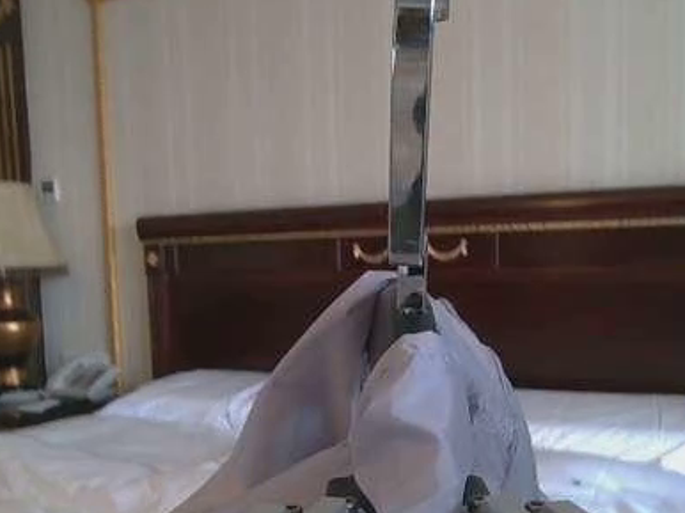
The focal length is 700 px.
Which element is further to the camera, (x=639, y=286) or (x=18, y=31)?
(x=18, y=31)

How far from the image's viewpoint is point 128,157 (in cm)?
254.9

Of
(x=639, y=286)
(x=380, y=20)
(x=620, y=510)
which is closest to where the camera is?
(x=620, y=510)

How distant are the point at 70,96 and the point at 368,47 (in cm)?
119.6

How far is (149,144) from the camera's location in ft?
8.224

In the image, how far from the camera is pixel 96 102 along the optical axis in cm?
260.2

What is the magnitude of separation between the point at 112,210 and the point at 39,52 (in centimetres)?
67.8

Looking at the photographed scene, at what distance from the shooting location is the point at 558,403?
1.625 metres

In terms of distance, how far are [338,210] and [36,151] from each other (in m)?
1.338

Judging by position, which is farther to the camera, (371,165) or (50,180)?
(50,180)

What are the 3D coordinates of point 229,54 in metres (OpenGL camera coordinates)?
(-0.363, 0.650, -2.354)

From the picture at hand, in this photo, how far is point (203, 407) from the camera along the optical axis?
1888 millimetres

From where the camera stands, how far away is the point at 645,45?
5.928ft

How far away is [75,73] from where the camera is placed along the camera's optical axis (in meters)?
2.649

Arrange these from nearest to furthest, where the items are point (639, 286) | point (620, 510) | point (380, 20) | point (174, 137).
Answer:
point (620, 510)
point (639, 286)
point (380, 20)
point (174, 137)

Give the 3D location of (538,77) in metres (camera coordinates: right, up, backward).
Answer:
(0.530, 0.479, -1.923)

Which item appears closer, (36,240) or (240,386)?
(240,386)

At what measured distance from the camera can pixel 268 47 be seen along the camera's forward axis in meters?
2.289

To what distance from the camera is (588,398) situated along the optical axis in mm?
1661

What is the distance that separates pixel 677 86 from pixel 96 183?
1.935 m

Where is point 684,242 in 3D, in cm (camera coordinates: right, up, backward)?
(84.5, 3.5, -171.0)

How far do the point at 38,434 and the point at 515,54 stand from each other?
1550mm

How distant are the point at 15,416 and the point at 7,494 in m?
0.831
